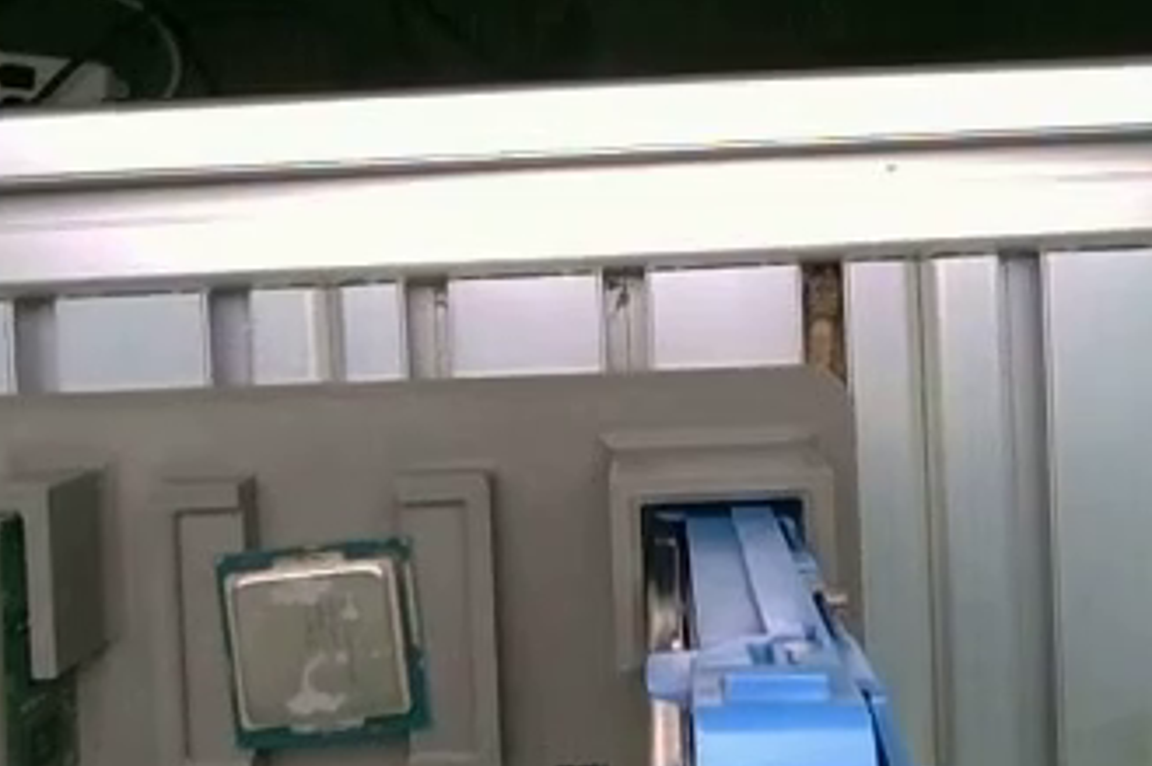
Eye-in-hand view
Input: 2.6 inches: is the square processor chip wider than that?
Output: Nope.
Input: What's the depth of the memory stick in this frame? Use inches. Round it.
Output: 10 inches.
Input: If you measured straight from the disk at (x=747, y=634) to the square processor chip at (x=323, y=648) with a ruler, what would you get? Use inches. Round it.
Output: 5 inches.
